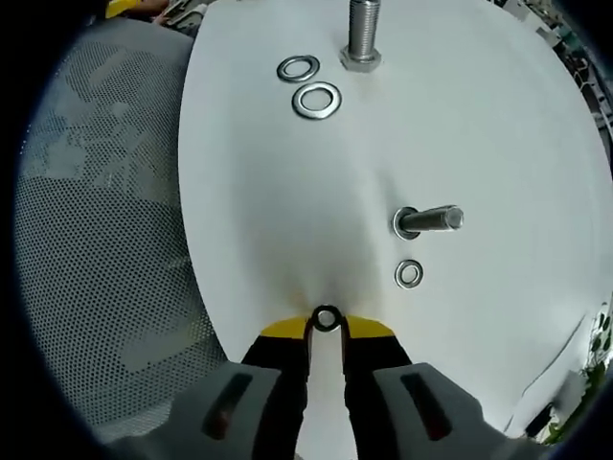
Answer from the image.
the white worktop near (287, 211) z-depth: 13.1 cm
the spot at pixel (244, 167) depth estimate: 13.5 cm
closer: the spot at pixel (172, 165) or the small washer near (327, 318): the small washer near (327, 318)
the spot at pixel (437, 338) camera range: 12.0 cm
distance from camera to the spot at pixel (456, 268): 11.9 cm
